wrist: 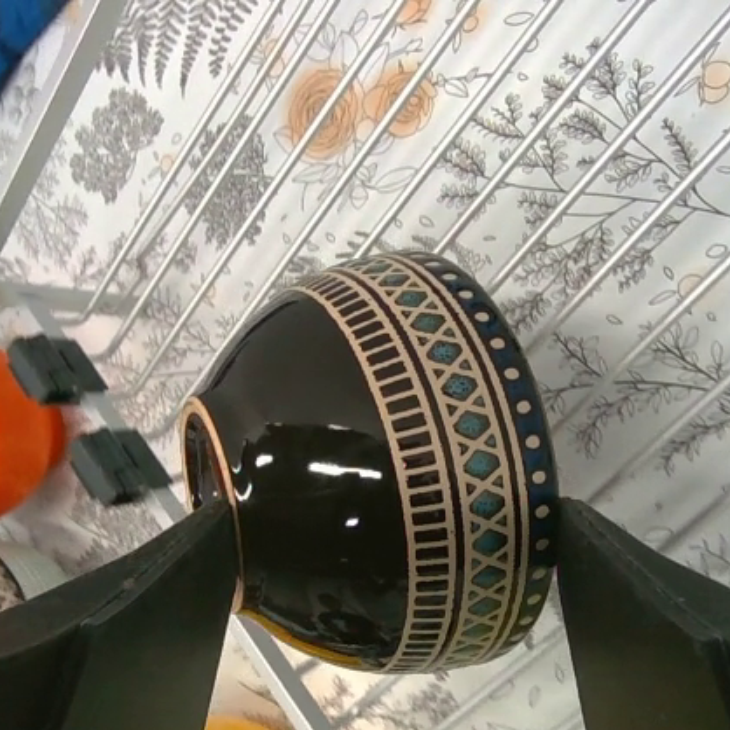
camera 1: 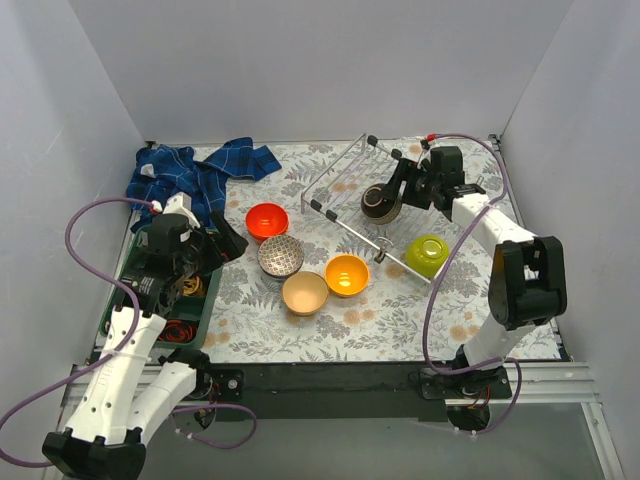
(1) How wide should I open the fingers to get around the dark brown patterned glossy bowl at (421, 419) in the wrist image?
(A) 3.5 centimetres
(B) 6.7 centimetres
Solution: (B)
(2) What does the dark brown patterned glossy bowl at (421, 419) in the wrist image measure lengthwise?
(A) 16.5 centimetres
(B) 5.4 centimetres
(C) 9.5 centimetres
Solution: (C)
